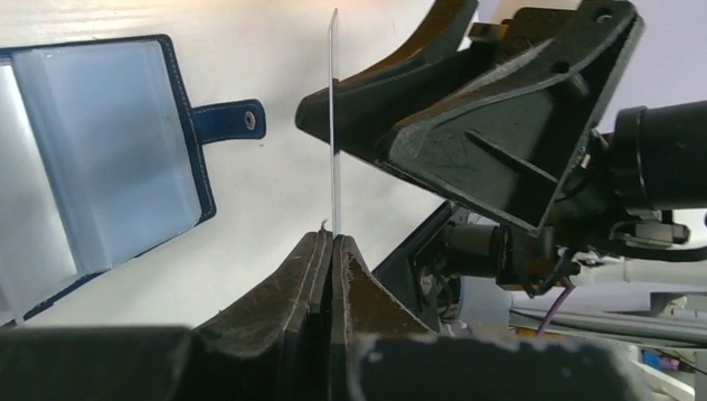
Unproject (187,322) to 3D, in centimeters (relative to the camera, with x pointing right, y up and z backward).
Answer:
(-9.2, -6.7, -27.0)

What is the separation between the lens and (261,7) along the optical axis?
31.9 centimetres

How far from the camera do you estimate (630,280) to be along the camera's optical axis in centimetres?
46.8

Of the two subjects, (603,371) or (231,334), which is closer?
(603,371)

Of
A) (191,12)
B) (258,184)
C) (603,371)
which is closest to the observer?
(603,371)

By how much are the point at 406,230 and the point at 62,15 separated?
37.2 cm

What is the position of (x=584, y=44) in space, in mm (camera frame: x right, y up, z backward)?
(90, 61, -188)

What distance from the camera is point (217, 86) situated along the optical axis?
287 mm

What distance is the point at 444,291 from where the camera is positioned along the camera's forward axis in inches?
23.04

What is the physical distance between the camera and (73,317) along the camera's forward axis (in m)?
0.213

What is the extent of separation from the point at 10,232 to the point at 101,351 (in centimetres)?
19.3

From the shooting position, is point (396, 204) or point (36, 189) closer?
point (36, 189)

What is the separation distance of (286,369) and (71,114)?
194 mm

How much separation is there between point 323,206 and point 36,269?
0.214 m

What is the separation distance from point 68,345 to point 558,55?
195 mm

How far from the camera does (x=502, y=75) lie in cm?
18.5

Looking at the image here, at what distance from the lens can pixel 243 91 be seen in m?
0.306

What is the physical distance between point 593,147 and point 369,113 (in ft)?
0.428

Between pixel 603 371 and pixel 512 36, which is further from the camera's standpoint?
pixel 512 36

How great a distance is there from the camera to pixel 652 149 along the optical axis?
0.808ft

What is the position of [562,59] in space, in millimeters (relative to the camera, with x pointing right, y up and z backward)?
(80, 54, -186)

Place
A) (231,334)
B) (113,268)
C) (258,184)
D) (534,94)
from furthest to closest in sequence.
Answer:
1. (258,184)
2. (113,268)
3. (534,94)
4. (231,334)

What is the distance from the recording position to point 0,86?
0.187 meters
